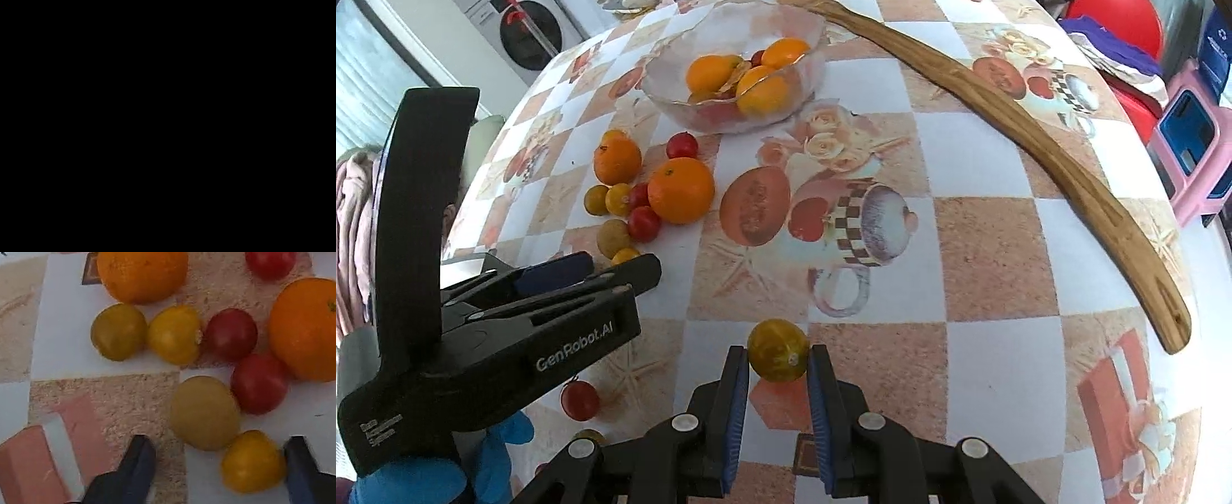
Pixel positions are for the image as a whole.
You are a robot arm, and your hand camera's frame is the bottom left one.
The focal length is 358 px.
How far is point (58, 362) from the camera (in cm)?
13.8
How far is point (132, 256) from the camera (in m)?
0.12
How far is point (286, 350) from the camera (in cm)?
12.0
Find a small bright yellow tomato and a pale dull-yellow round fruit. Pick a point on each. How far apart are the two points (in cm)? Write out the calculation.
Small bright yellow tomato: pixel (252, 461), depth: about 10.9 cm
Pale dull-yellow round fruit: pixel (205, 413), depth: about 11.3 cm
Difference across the image: about 2.1 cm
Depth difference = 11.3 - 10.9 = 0.4 cm
Distance = sqrt(difference across the image^2 + depth difference^2) = sqrt(2.1^2 + 0.4^2) = 2.1 cm
